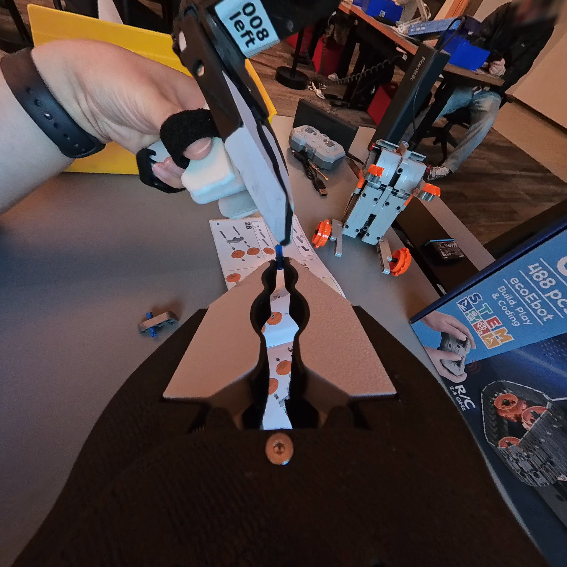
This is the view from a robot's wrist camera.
### Point column 548, row 219 — depth, in centimetres? Use a full sentence.
In camera coordinates, point column 548, row 219 has a depth of 112.4 centimeters.

### How far is point column 184, row 533 from me, looking through this camera, in centimetres? Use a full sentence.
The camera sees point column 184, row 533 at a depth of 4.0 centimeters.

### What's the range from the camera to point column 324, row 169, in centimetres? Use a full sentence.
In camera coordinates, point column 324, row 169 has a depth of 44.6 centimeters.

### From the camera, how far is point column 236, row 476, in centimetres? Use a full sentence.
Point column 236, row 476 sits 4.6 centimeters from the camera.

### Depth of point column 45, row 506 from the viewer, in centimetres? Use a full sentence.
The distance between the lens and point column 45, row 506 is 14.8 centimeters.

### What's the range from the camera to point column 517, row 181, in centimetres? Use a full sentence.
From the lens, point column 517, row 181 is about 268.1 centimeters away.

### I'd like to know the distance between point column 184, row 533 and point column 45, row 506. Give it in centimetres. Use a full sentence.
Measured point to point, point column 184, row 533 and point column 45, row 506 are 19.6 centimeters apart.

